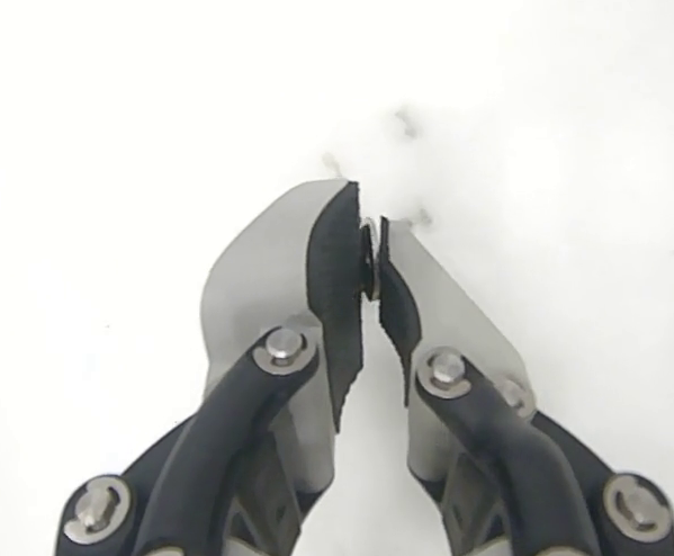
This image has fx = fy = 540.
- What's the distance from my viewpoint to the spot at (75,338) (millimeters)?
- The spot at (75,338) sits about 180 millimeters away.
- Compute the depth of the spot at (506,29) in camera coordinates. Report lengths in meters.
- 0.14 meters or so.
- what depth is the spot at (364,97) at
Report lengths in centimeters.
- Maybe 15 centimeters.
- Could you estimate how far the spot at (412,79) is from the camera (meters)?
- The camera is 0.14 meters from the spot at (412,79).
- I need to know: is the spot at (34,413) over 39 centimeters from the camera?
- No
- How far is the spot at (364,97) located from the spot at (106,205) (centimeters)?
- They're about 9 centimeters apart.
